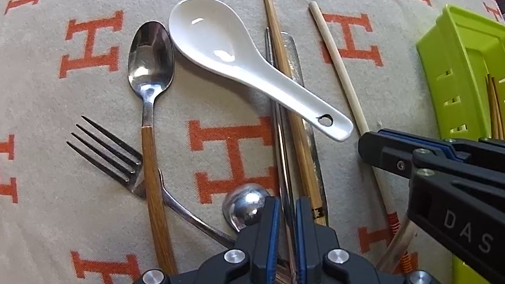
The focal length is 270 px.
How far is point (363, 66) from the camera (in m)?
0.175
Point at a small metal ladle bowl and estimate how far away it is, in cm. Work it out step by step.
Pixel: (245, 206)
Edges: (224, 216), (269, 193)
Size in pixels = sqrt((269 - 224)**2 + (216 - 193)**2) = 51 px
Real size ~ 2.7 cm
Depth = focal length * real size / size in pixels = 270 * 2.7 / 51 = 14.3 cm
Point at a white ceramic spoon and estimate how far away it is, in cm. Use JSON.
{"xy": [245, 62], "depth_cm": 14.7}
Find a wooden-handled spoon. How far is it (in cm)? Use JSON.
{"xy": [151, 84], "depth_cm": 13.2}
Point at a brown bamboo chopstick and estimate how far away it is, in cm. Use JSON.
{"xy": [280, 52], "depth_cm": 15.3}
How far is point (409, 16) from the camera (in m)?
0.200
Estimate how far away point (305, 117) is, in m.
0.128
